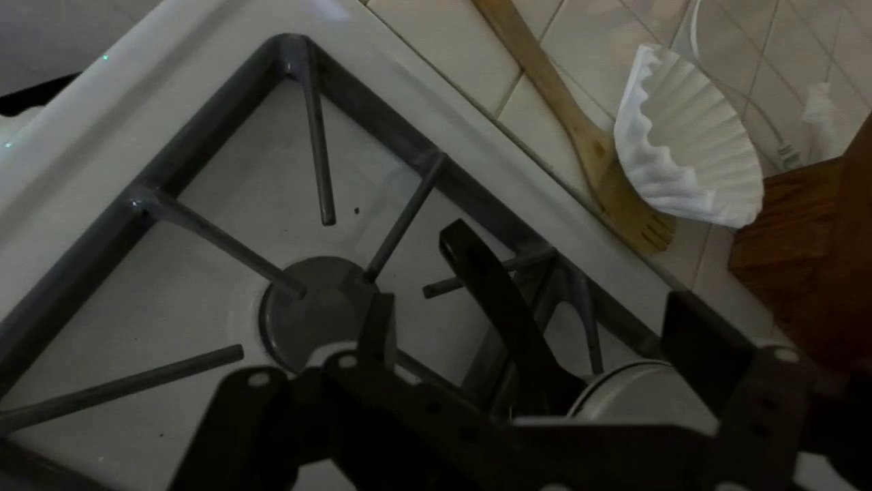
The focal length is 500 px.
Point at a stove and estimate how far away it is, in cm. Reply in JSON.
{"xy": [270, 222], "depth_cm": 27.7}
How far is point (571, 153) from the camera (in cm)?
37.6
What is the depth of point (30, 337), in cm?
20.6
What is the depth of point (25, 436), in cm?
21.2
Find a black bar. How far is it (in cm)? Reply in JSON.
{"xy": [428, 183], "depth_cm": 29.7}
